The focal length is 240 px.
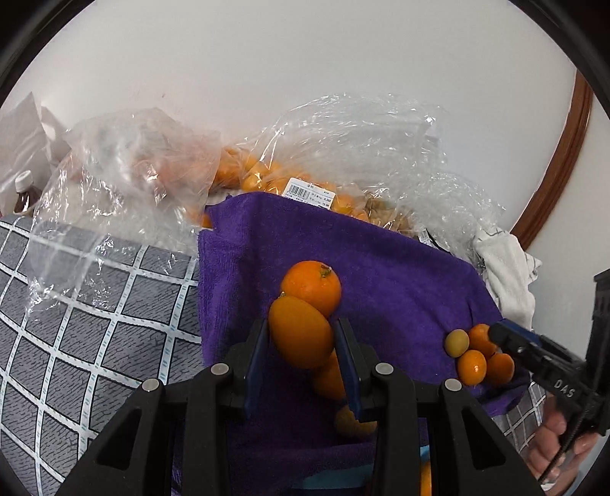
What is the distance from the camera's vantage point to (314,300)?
0.150 meters

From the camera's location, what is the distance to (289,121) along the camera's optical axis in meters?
0.259

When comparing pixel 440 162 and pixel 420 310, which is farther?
pixel 440 162

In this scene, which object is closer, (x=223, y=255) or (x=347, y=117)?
(x=223, y=255)

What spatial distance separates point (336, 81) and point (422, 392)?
0.361m

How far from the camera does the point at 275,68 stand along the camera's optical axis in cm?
23.7

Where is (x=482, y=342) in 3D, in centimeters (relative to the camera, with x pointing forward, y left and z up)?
(18.8, -19.6, -8.3)

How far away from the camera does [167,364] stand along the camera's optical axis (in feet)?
0.366

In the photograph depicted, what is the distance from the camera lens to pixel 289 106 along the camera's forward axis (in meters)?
0.263

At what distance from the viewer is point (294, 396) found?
0.124 metres

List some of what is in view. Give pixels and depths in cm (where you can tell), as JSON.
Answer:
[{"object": "round orange", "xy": [312, 286], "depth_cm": 15.1}, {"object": "grey checked tablecloth", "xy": [76, 305]}, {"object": "bottle", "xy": [23, 191]}, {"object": "purple towel", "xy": [389, 267], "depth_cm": 25.3}]

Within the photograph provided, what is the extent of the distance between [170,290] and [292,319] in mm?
91

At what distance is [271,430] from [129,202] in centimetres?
19.5

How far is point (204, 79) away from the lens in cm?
23.2

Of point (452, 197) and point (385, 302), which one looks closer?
point (385, 302)

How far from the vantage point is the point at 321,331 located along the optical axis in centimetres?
11.3

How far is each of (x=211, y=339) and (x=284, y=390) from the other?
0.055 meters

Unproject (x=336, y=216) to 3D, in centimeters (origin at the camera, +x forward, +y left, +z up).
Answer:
(22.9, -3.4, 4.8)
